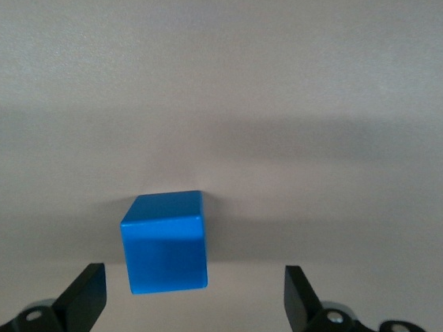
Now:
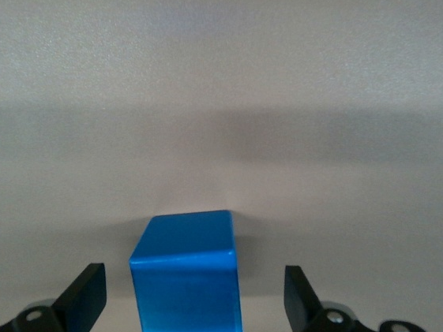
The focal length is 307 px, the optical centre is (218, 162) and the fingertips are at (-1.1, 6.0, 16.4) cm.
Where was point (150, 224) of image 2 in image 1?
[136, 200]
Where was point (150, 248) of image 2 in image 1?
[136, 216]
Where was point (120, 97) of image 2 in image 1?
[113, 98]
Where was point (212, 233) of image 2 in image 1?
[186, 205]
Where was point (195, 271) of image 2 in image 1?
[172, 232]
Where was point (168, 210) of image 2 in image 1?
[151, 191]
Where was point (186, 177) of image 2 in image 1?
[166, 163]
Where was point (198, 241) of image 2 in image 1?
[175, 211]
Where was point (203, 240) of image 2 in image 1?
[178, 210]
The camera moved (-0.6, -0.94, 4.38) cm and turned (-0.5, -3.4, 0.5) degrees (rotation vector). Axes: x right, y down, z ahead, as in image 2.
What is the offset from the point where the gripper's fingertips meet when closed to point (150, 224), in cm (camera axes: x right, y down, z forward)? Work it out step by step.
Match in image 1: (136, 200)
Lens distortion: small
With the camera's turn undone = (136, 200) rotated by (0.5, 3.4, -0.5) degrees = (156, 197)
Parallax in y = 197 - 224 = -27 px
Pixels from centre = 197 - 162 = 35 px
Depth = (focal length * move down - pixels from centre * move ahead) / parallax = (307 * (-0.94) - 35 * 4.38) / (-27) = (-288.58 - 153.3) / (-27) = -441.88 / (-27) = 16.4 cm
Right of the camera = (x - centre x) * depth / focal length = (150 - 218) * 16.4 / 307 = -3.6 cm
Down from the camera = (y - centre y) * depth / focal length = (224 - 162) * 16.4 / 307 = 3.3 cm
Offset = (right, down, depth) - fingertips = (-3.6, 3.3, 16.4) - (-1.1, 6.0, 16.4) = (-2.5, -2.7, 0.0) cm
Is that point where the fingertips would close? no
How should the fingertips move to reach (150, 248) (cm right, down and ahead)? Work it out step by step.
Match in image 1: (136, 216)
Lens distortion: small
With the camera's turn undone = (136, 216) rotated by (0.5, 3.4, -0.5) degrees = (156, 213)
Parallax in y = 213 - 248 = -35 px
Pixels from centre = 213 - 162 = 51 px
Depth = (focal length * move down - pixels from centre * move ahead) / parallax = (307 * (-0.94) - 51 * 4.38) / (-35) = (-288.58 - 223.38) / (-35) = -511.96 / (-35) = 14.6 cm
Right of the camera = (x - centre x) * depth / focal length = (150 - 218) * 14.6 / 307 = -3.2 cm
Down from the camera = (y - centre y) * depth / focal length = (248 - 162) * 14.6 / 307 = 4.1 cm
Offset = (right, down, depth) - fingertips = (-3.2, 4.1, 14.6) - (-1.1, 6.0, 16.4) = (-2.1, -1.9, -1.8) cm
Is that point where the fingertips would close? no
